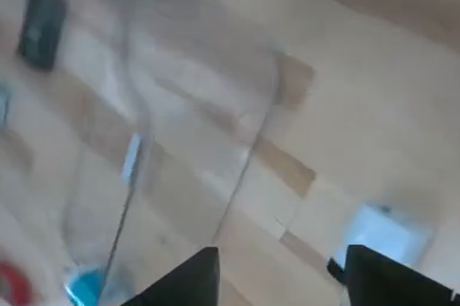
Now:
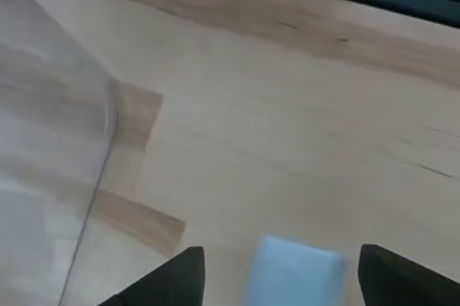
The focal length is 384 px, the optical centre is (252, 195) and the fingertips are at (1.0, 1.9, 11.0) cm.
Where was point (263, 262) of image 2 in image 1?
[358, 226]
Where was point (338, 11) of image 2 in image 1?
out of view
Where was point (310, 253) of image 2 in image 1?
[393, 228]
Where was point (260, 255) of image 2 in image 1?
[357, 220]
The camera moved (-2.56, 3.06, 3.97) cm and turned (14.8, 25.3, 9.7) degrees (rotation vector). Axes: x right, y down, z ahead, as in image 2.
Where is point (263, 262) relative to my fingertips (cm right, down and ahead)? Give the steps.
Match in image 1: (358, 226)
Lens distortion: small
With the camera's turn undone = (358, 226) rotated by (-14.8, -25.3, -9.7) degrees = (199, 325)
Parallax in x = 199 - 263 = -64 px
Pixels from centre = 199 - 252 = -53 px
Depth = (focal length * move right - pixels from centre * move ahead) / parallax = (384 * (-2.56) - (-53) * 3.97) / (-64) = (-983.04 - (-210.41)) / (-64) = -772.63 / (-64) = 12.1 cm
Right of the camera = (x - centre x) * depth / focal length = (263 - 252) * 12.1 / 384 = 0.3 cm
Down from the camera = (y - centre y) * depth / focal length = (262 - 195) * 12.1 / 384 = 2.1 cm
From the fingertips = (right, down, depth) - fingertips = (0.3, 2.1, 12.1) - (1.0, 1.9, 11.0) = (-0.7, 0.2, 1.1) cm
Between the fingers? maybe
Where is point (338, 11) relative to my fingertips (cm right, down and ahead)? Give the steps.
Match in image 1: out of view, so can't triangulate
Depth ≈ 14.4 cm
Right of the camera = (x - centre x) * depth / focal length = (338 - 252) * 14.4 / 384 = 3.2 cm
Down from the camera = (y - centre y) * depth / focal length = (11 - 195) * 14.4 / 384 = -6.9 cm
From the fingertips = (right, down, depth) - fingertips = (3.2, -6.9, 14.4) - (1.0, 1.9, 11.0) = (2.2, -8.8, 3.4) cm
Between the fingers? no
